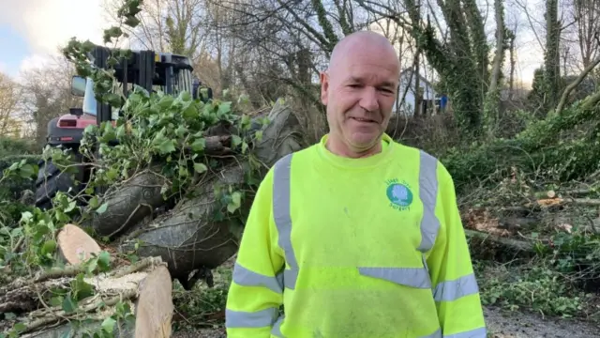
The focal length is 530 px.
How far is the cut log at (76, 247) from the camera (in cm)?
313.1
